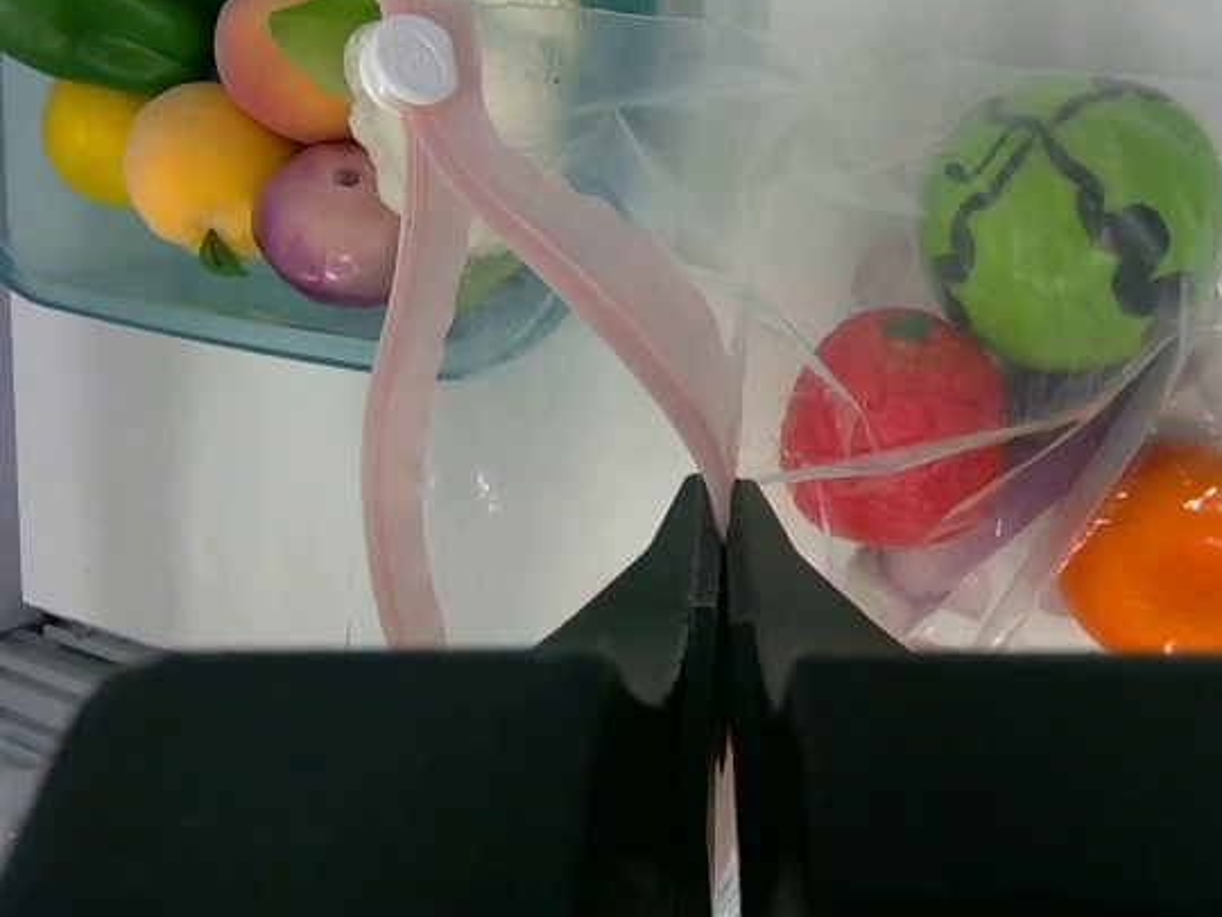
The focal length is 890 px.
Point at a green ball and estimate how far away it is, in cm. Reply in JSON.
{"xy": [1078, 198], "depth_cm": 23.6}
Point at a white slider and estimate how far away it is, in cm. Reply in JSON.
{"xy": [410, 66], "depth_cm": 14.5}
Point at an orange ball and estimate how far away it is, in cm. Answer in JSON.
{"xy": [1193, 560], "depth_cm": 26.5}
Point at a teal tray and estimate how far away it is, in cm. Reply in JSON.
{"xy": [82, 259], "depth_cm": 41.9}
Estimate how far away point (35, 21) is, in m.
0.38
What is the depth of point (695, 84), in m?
0.36
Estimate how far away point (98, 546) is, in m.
0.55
